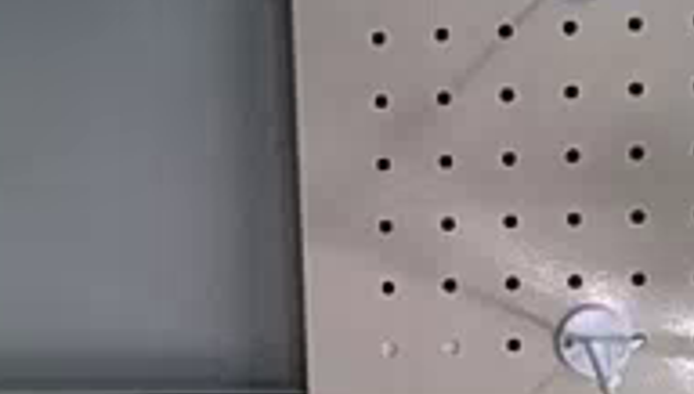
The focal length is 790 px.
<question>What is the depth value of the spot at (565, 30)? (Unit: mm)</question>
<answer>Around 361 mm</answer>
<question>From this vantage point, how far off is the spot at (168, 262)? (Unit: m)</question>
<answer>Around 0.41 m</answer>
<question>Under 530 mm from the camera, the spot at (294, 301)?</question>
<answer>Yep</answer>
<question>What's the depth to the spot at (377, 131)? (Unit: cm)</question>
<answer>Around 37 cm</answer>
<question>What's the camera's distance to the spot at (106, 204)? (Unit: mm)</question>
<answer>Around 407 mm</answer>
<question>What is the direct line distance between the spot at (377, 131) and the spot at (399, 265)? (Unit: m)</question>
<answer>Around 0.06 m</answer>
